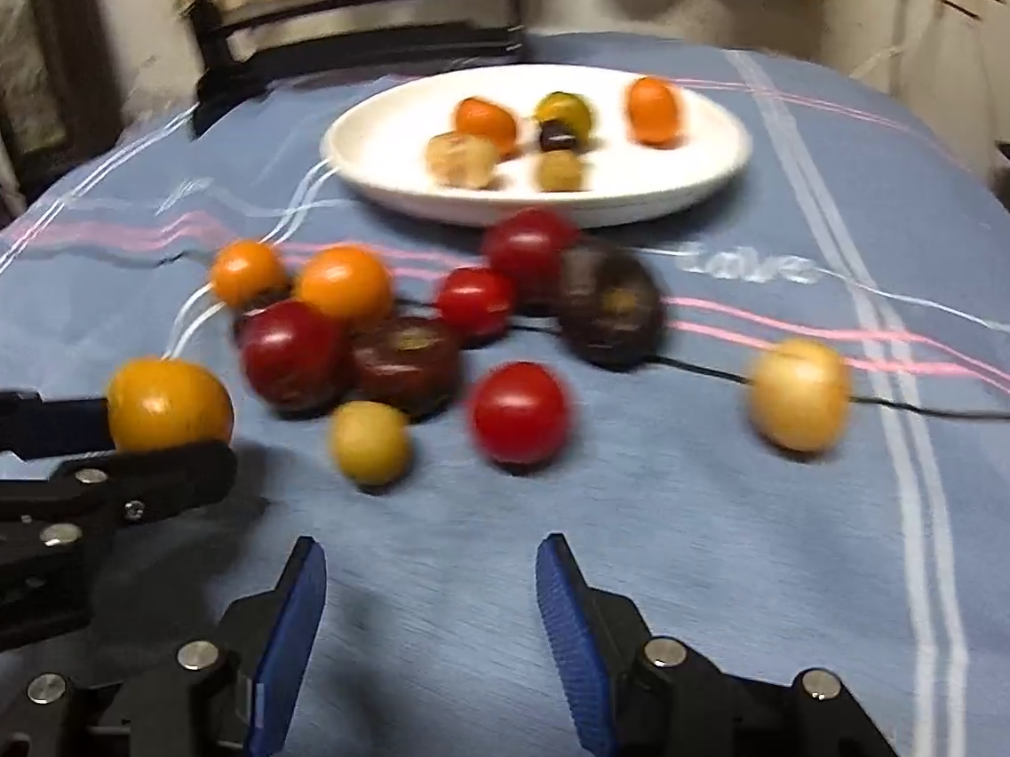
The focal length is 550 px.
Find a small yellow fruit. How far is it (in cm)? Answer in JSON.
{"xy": [371, 443], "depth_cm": 16.2}
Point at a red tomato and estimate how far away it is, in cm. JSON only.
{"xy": [520, 414], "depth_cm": 15.8}
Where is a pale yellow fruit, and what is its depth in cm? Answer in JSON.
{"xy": [797, 393], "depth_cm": 14.0}
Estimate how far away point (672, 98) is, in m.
0.279
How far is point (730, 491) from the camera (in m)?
0.151
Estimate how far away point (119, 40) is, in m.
1.168
